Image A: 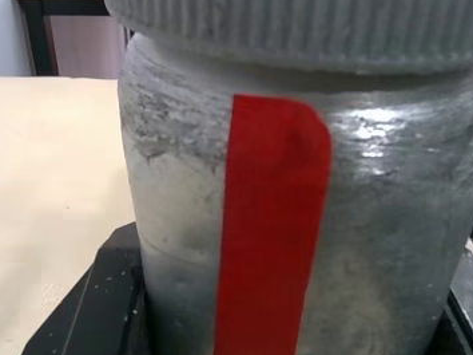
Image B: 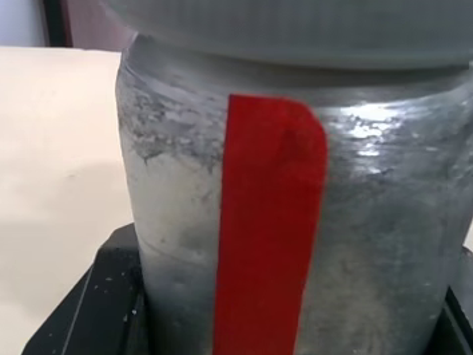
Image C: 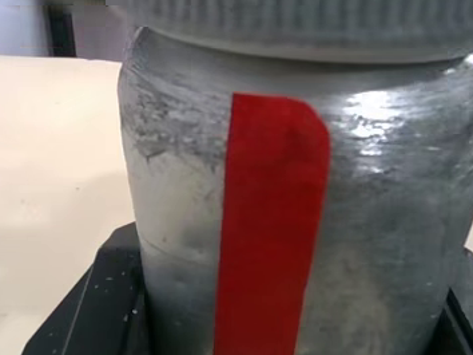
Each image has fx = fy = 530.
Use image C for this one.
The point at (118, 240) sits 78 millimetres from the camera.
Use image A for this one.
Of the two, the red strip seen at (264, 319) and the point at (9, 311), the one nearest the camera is the red strip seen at (264, 319).
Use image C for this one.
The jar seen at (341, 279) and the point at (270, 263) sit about 8 millimetres from each other.
